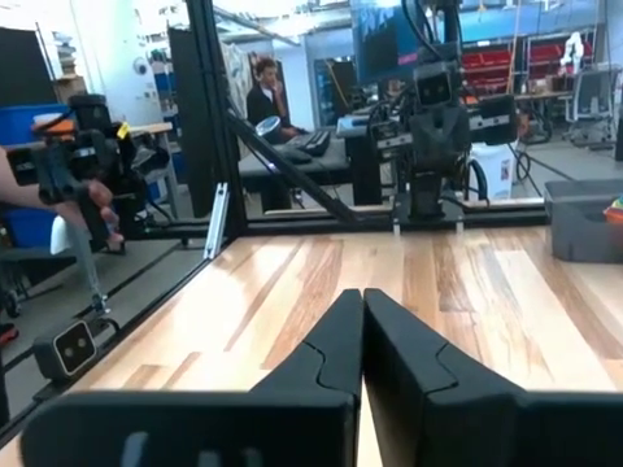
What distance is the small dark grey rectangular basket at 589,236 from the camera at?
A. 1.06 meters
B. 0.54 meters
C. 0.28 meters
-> B
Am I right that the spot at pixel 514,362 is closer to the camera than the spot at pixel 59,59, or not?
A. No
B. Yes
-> B
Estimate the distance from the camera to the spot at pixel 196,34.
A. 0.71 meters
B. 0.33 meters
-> A
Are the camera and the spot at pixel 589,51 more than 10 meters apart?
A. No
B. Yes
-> A
